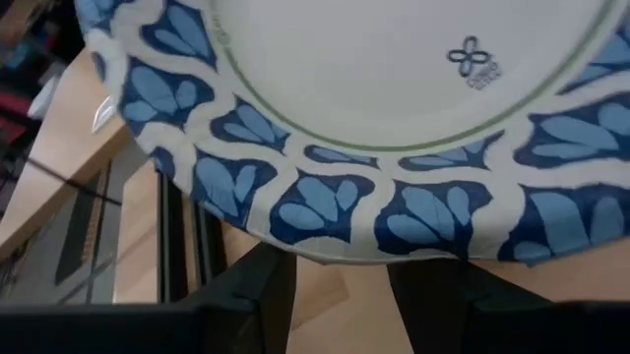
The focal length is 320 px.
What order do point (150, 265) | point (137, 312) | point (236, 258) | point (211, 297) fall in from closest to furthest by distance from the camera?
point (137, 312)
point (211, 297)
point (236, 258)
point (150, 265)

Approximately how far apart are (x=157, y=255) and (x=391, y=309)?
24.7cm

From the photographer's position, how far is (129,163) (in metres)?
0.496

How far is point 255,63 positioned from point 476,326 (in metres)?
0.109

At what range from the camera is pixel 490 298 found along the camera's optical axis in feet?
0.192

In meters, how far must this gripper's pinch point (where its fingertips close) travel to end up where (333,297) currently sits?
0.130

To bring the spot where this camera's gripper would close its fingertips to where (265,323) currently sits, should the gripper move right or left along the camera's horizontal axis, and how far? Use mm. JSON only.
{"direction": "left", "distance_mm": 21}

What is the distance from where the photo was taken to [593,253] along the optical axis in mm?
157

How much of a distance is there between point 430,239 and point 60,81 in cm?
123.9

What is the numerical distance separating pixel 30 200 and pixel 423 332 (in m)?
0.839

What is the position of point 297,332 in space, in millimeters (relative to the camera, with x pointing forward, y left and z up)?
(226, 14, -109)

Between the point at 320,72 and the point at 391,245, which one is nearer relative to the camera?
the point at 391,245

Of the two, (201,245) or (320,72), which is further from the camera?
(201,245)

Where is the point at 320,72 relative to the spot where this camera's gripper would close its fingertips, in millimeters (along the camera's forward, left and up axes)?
(13, 9, 60)

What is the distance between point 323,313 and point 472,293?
0.178 metres

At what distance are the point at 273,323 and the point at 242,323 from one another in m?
0.024

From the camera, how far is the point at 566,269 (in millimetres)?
159

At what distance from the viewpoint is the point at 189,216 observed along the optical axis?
0.336m

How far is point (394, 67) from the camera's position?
0.387 feet

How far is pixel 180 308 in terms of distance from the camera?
0.112 feet

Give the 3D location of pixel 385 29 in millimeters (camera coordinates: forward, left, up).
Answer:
(121, -26, 58)

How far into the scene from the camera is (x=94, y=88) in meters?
0.700

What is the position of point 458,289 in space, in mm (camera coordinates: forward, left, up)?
(63, -28, -22)

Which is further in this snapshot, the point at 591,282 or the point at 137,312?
the point at 591,282

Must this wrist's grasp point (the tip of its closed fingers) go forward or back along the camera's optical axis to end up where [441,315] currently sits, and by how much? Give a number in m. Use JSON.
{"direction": "back", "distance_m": 0.041}

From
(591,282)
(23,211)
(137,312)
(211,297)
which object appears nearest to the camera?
(137,312)

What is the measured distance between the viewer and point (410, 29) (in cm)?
11.9
